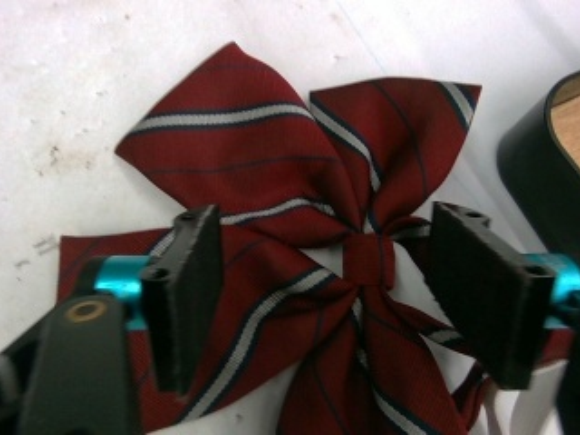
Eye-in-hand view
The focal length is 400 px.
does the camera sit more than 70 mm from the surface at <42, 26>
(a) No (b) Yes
(b)
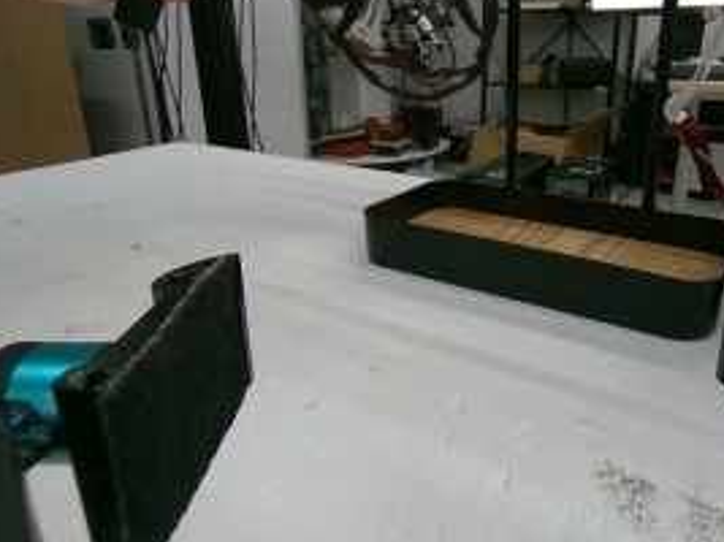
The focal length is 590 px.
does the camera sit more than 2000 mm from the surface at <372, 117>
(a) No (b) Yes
(b)
